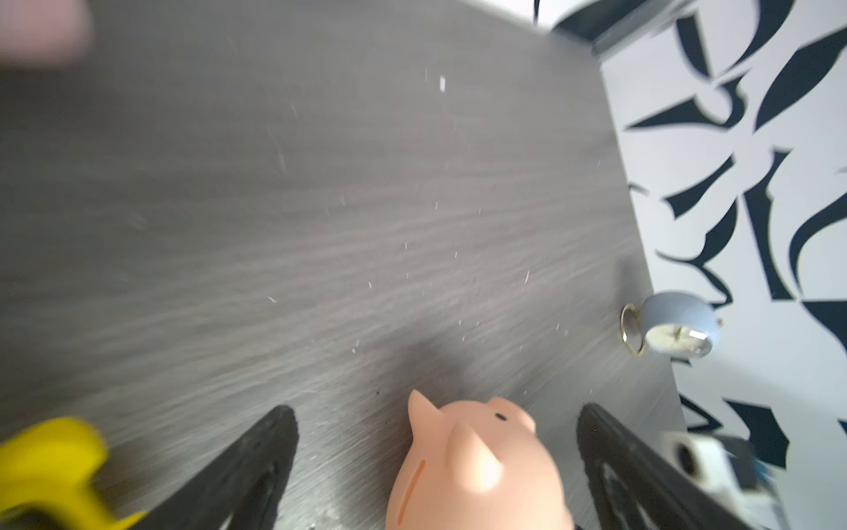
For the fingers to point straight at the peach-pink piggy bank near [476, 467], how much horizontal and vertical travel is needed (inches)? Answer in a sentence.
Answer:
You'd go 0.9 in right and 2.9 in down.
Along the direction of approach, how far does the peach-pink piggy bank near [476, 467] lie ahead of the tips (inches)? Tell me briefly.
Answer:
About 1.1 in.
